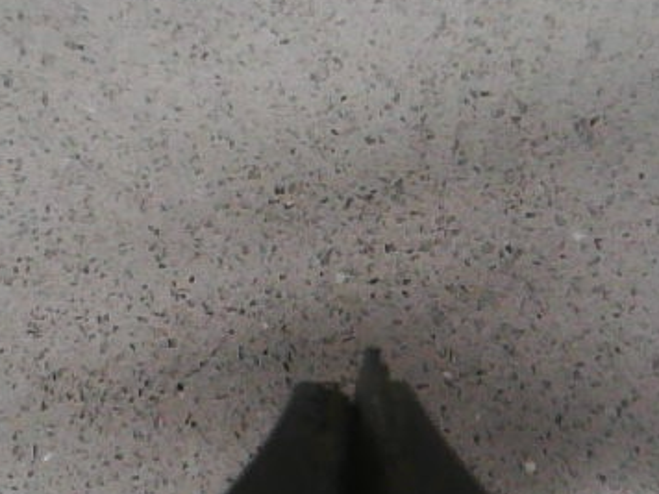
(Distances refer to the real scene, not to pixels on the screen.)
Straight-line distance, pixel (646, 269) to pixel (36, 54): 0.201 meters.
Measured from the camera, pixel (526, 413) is 0.257 meters away.
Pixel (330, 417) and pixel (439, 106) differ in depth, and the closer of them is pixel (330, 417).
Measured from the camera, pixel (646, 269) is 0.260 meters away.
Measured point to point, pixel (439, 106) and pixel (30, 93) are 0.130 meters apart.
